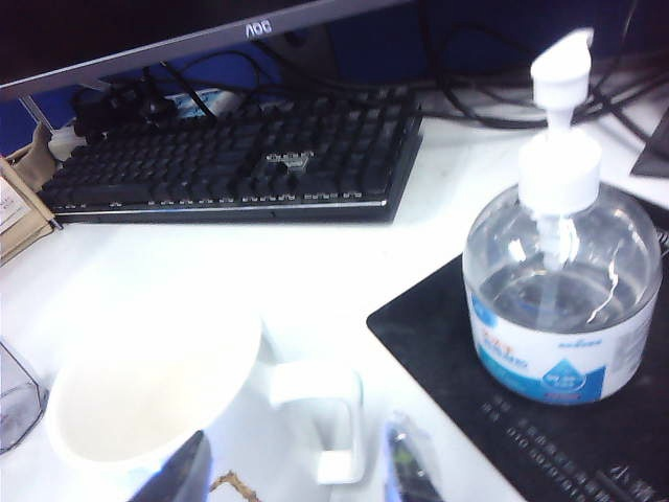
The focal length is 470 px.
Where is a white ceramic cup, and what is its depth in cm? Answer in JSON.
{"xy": [133, 392], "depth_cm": 20.2}
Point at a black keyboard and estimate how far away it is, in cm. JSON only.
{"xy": [319, 157], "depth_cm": 40.8}
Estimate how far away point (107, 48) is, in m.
0.44
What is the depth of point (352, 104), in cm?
44.5
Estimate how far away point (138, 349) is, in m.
0.20
